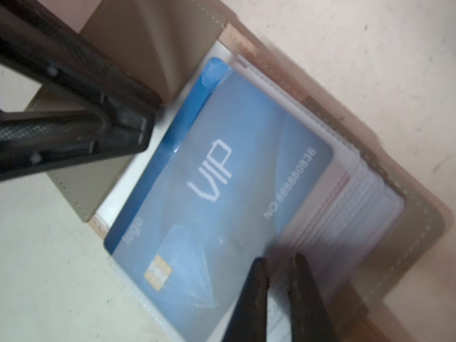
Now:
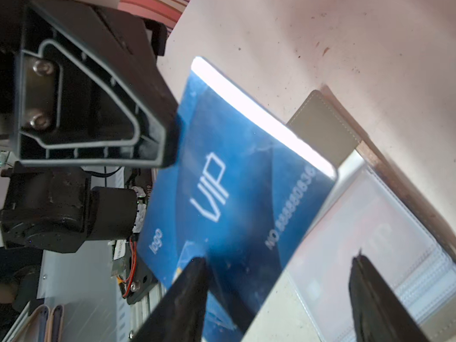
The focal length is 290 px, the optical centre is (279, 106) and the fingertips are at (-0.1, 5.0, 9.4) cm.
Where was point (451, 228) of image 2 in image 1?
[371, 131]
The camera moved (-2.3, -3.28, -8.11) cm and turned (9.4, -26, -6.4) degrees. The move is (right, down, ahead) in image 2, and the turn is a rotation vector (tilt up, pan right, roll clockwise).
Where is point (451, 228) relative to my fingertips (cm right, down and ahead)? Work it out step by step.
Same point in image 1: (371, 131)
Lens distortion: small
Without the rotation = (371, 131) rotated by (-9.4, 26, 6.4) degrees = (555, 220)
Parallax in x = 555 - 451 = 104 px
Pixels from centre = 555 - 279 = 276 px
Depth = (focal length * move right - pixels from centre * move ahead) / parallax = (290 * (-2.3) - 276 * (-8.11)) / 104 = (-667 - (-2238.36)) / 104 = 1571.36 / 104 = 15.1 cm
Right of the camera ≈ 9.0 cm
Down from the camera ≈ 5.9 cm
From the fingertips = (right, down, depth) - fingertips = (9.0, 5.9, 15.1) - (-0.1, 5.0, 9.4) = (9.1, 0.9, 5.7) cm
If I closed now, would that point be between the fingertips? no
